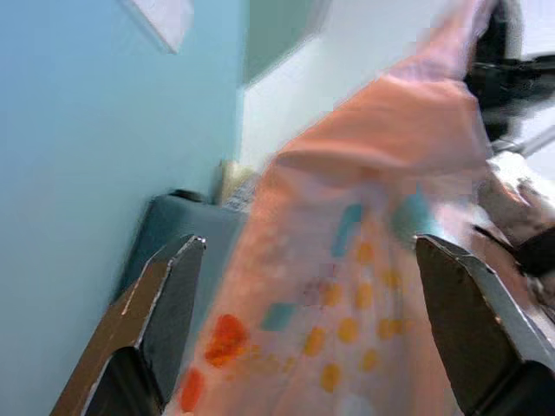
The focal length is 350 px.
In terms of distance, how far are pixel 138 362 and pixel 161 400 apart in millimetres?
16

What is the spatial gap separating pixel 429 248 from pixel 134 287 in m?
0.084

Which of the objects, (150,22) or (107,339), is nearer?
(107,339)

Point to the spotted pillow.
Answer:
(347,287)

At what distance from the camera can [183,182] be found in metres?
0.842

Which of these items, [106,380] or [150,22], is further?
[150,22]

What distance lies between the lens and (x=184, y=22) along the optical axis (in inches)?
23.45

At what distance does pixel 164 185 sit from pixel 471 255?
76.8cm

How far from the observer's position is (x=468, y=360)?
0.258 ft

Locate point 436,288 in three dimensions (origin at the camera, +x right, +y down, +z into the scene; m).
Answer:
(0.043, 0.022, 0.098)

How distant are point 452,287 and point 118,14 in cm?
52.2

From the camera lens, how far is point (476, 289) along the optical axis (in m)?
0.079

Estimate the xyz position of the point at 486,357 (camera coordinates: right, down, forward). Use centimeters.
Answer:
(4.3, 3.1, 7.3)

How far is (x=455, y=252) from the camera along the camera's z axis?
0.309 ft

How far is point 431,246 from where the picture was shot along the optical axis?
0.351 feet

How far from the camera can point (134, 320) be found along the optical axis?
7.0 centimetres

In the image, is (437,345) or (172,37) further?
(172,37)

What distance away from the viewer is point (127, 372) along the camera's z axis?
0.068 m
